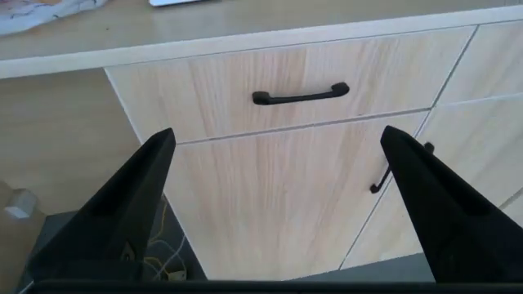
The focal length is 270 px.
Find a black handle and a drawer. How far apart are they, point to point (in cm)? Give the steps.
Black handle: at (262, 99), depth ≈ 35.0 cm
Drawer: at (188, 94), depth ≈ 32.6 cm
Gap in the image plane ≈ 9.1 cm
Depth gap = 35.0 − 32.6 = 2.4 cm
Straight-line distance = √(gap in the image plane² + depth gap²) = √(9.1² + 2.4²) = 9.4 cm
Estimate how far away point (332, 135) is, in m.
0.465
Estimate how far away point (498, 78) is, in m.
0.472
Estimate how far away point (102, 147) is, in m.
0.949
